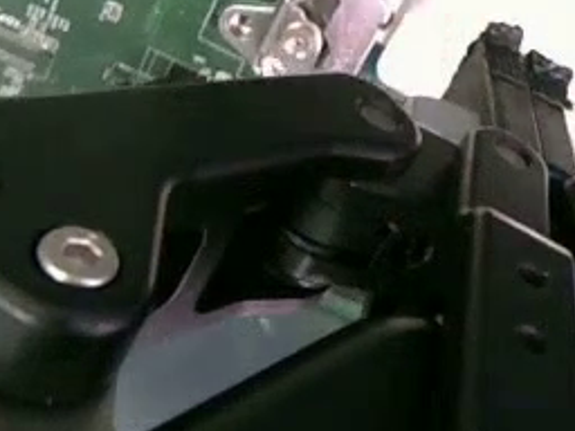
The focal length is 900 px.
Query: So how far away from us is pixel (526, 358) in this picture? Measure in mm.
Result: 78 millimeters.
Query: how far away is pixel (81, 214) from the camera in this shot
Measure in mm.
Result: 80 millimeters.
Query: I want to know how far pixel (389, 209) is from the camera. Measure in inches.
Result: 4.3 inches.
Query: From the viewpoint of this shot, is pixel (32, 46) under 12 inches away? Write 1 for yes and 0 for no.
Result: 1
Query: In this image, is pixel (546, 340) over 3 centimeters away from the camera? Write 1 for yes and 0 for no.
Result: 1
